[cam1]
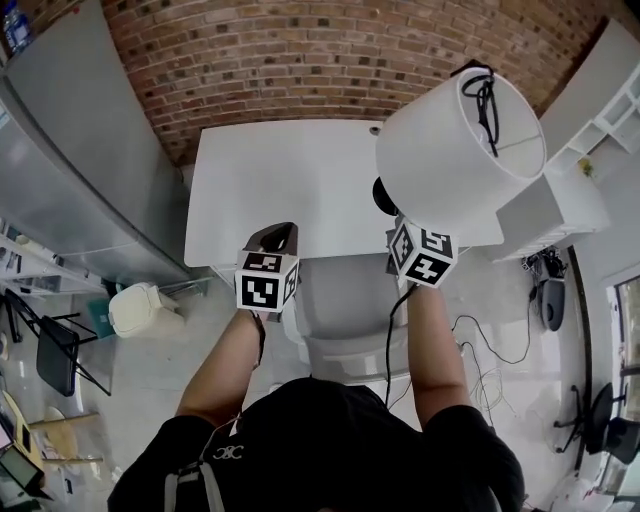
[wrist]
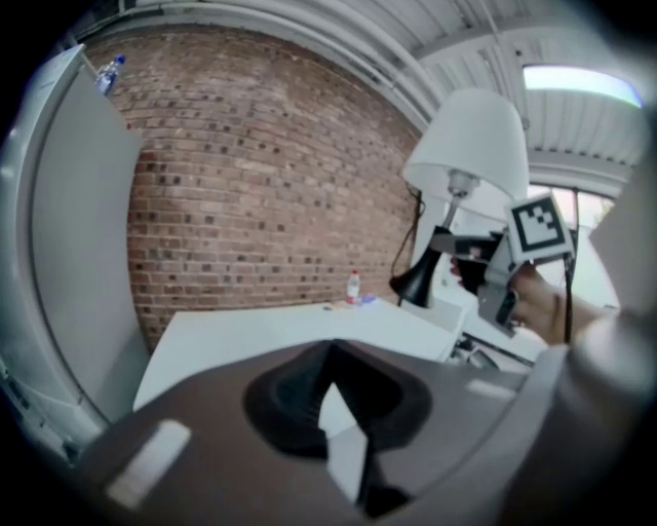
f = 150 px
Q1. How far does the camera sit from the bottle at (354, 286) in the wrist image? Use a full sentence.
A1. The depth of the bottle at (354, 286) in the wrist image is 81.3 cm.

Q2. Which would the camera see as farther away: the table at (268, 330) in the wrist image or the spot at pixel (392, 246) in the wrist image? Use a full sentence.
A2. As for the table at (268, 330) in the wrist image and the spot at pixel (392, 246) in the wrist image, the farther away is the spot at pixel (392, 246) in the wrist image.

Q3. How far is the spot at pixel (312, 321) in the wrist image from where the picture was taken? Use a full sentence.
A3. The estimated depth of the spot at pixel (312, 321) in the wrist image from the camera is 67.4 cm.

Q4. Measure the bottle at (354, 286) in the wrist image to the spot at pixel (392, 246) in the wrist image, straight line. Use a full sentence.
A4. The distance separating the bottle at (354, 286) in the wrist image and the spot at pixel (392, 246) in the wrist image is roughly 74.0 cm.

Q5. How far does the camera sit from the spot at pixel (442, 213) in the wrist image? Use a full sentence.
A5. From where the picture was taken, the spot at pixel (442, 213) in the wrist image is about 118.7 cm away.

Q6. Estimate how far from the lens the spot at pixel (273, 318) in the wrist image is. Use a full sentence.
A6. Looking through the camera, the spot at pixel (273, 318) in the wrist image is about 63.1 cm away.

